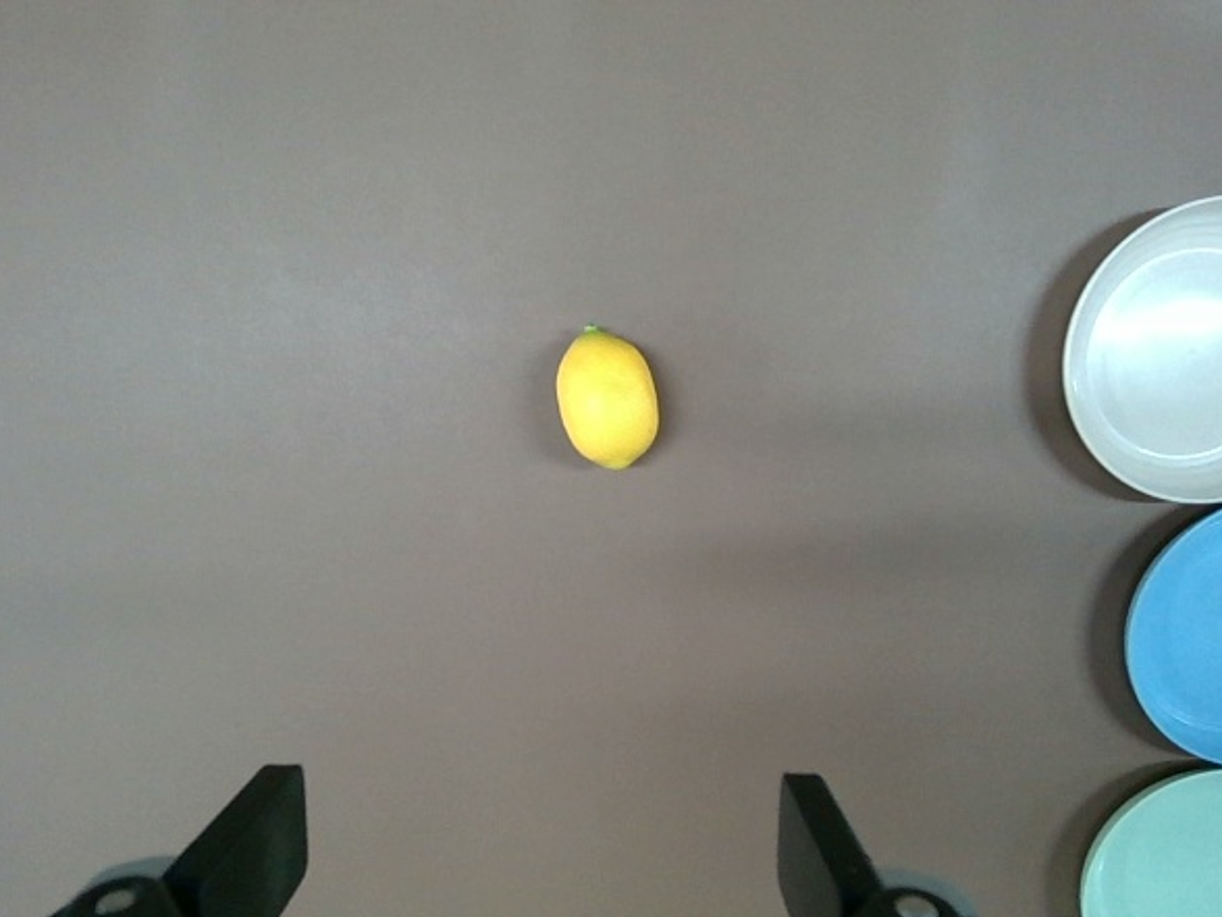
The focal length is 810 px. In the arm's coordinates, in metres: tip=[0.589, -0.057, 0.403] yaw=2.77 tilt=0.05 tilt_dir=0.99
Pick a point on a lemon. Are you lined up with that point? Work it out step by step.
Lemon: at (603, 379)
Spot straight below the gripper: (586, 519)
Gap right in the image ~ 0.015 m
Gap up in the image ~ 0.095 m
Image right, in the arm's axes = (cos(yaw), sin(yaw)) = (cos(2.77), sin(2.77)) = (-0.932, 0.363)
Image up, in the arm's axes = (-sin(yaw), cos(yaw)) = (-0.363, -0.932)
Move = gap right * image right + gap up * image up = 0.015 * (-0.932, 0.363) + 0.095 * (-0.363, -0.932) = (-0.048, -0.083) m
New position = tip + move = (0.589, -0.057) + (-0.048, -0.083) = (0.541, -0.140) m
Length of the move = sqrt((-0.048)**2 + (-0.083)**2) = 0.096 m
Lined up (within 0.02 m)? 0.096 >= 0.02, so no
